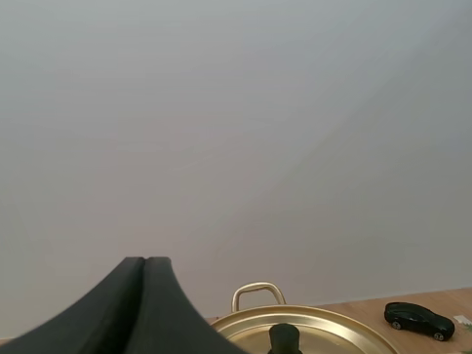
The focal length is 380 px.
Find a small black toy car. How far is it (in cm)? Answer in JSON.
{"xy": [411, 316], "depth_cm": 42.3}
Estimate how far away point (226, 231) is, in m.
0.489
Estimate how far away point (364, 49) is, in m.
0.445
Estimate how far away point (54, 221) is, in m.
0.484
